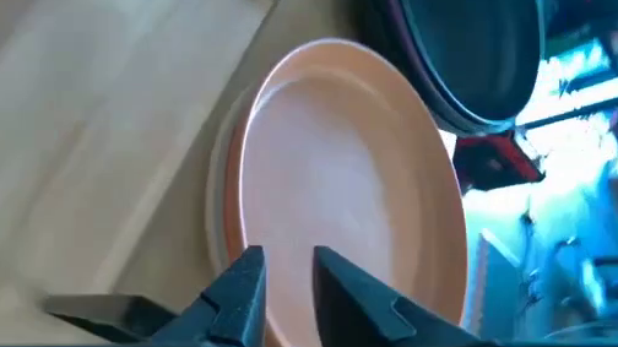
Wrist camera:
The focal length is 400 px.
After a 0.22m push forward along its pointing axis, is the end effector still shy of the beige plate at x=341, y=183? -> nope
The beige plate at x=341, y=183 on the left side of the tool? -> nope
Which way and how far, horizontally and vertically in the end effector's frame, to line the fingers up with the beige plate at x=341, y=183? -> right by 0.041m and down by 0.025m
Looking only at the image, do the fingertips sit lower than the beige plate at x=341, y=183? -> yep
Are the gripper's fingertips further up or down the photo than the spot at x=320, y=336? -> up
